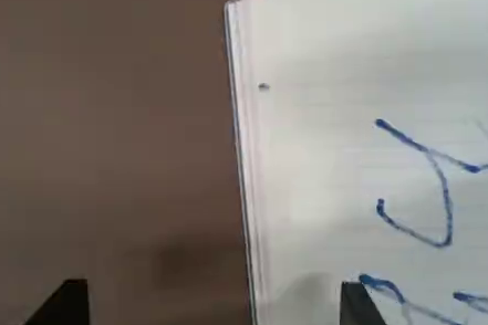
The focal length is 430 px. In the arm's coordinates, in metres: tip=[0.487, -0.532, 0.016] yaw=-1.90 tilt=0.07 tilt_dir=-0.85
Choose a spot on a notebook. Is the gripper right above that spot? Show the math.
Notebook: pixel (413, 103)
Spot straight below the gripper: (218, 271)
Error right in the image ≈ 0.073 m
Error up in the image ≈ 0.067 m
Image right, in the arm's axes = (cos(yaw), sin(yaw)) = (cos(-1.90), sin(-1.90)) = (-0.323, -0.946)
Image up, in the arm's axes = (-sin(yaw), cos(yaw)) = (0.946, -0.323)
Move = error right × image right + error up × image up = 0.073 × (-0.323, -0.946) + 0.067 × (0.946, -0.323) = (0.040, -0.091) m
Target = tip + move = (0.487, -0.532) + (0.040, -0.091) = (0.527, -0.623) m
Length of the move = √(0.040² + (-0.091)²) = 0.099 m
Lined up (within 0.02 m)? 0.099 ≥ 0.02, so no
